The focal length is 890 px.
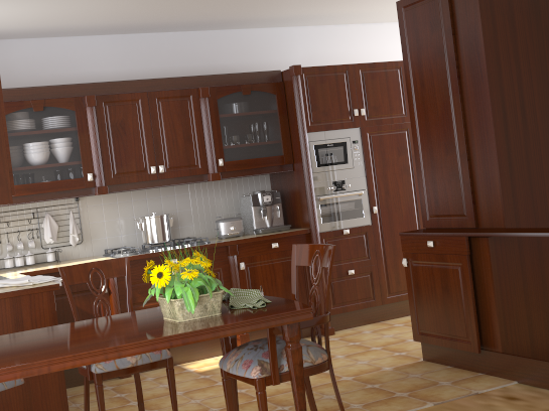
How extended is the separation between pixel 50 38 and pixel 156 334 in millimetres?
4098

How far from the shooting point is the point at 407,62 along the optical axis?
543 centimetres

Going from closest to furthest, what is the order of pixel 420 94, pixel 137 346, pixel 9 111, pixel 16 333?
pixel 137 346 < pixel 16 333 < pixel 420 94 < pixel 9 111

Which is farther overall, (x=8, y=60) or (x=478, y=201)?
(x=8, y=60)

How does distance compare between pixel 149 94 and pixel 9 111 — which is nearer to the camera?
pixel 9 111

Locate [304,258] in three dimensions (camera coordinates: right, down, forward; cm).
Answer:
(12, 22, 363)

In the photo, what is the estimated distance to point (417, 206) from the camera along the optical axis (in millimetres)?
7151

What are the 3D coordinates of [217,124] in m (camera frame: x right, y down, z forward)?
(-0.42, -0.60, 6.53)

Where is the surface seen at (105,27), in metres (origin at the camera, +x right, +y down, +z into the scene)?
(-1.22, -1.28, 6.36)

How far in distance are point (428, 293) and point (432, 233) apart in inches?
14.9

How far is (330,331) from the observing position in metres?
6.67

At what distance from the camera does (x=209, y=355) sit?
6.36 meters

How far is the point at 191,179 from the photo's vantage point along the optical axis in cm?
645

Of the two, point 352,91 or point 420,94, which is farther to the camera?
point 352,91

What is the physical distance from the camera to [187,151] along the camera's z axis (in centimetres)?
643

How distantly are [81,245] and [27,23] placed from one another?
165cm

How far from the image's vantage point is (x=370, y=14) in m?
7.24

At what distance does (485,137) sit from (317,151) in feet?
6.68

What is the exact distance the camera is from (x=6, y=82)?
6329 millimetres

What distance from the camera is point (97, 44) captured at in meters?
6.63

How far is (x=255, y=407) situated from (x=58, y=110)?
252 centimetres

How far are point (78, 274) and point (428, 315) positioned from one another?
2.20 m

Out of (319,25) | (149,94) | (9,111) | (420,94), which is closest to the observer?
(420,94)
